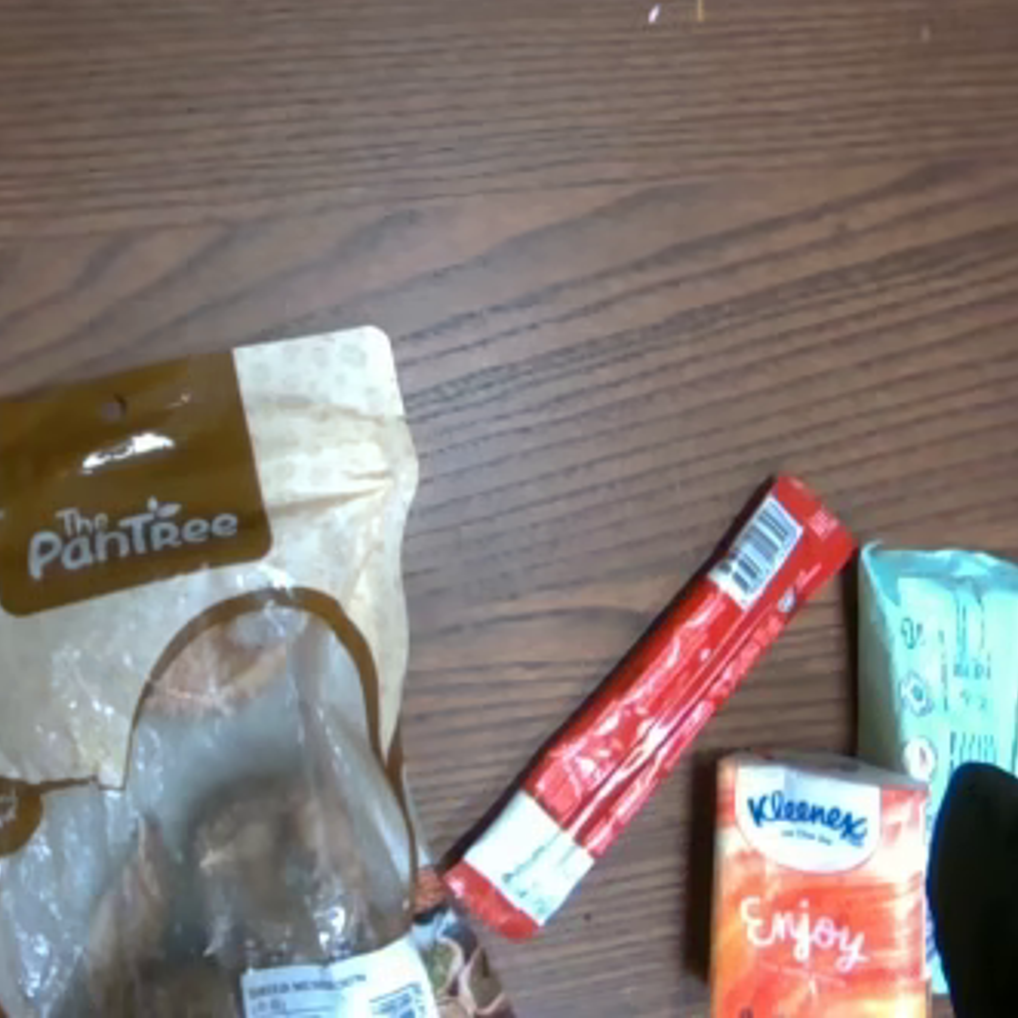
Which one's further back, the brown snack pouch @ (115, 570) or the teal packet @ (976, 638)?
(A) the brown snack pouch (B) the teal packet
(B) the teal packet
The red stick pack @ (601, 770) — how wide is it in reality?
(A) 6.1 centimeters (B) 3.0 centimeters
(B) 3.0 centimeters
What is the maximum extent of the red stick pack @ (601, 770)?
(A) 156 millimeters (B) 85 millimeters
(A) 156 millimeters
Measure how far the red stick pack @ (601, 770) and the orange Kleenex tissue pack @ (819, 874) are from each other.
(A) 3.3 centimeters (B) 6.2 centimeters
(B) 6.2 centimeters
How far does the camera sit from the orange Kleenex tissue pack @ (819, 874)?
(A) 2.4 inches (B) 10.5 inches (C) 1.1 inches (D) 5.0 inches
(B) 10.5 inches
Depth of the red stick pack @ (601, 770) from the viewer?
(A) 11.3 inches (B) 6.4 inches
(A) 11.3 inches
